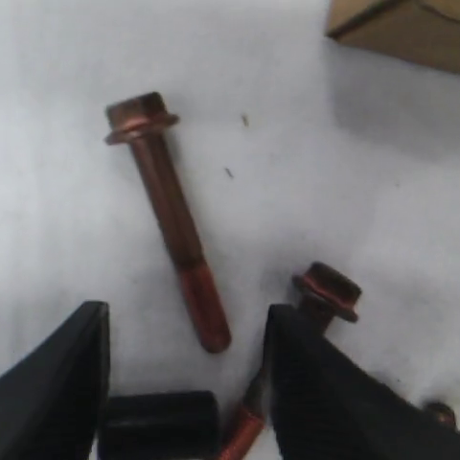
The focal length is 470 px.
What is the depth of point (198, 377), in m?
0.146
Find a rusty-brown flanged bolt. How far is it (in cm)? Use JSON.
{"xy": [331, 294], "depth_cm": 13.5}
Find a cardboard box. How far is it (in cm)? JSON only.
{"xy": [442, 34], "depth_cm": 10.9}
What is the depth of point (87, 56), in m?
0.129
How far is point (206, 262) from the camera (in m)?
0.141
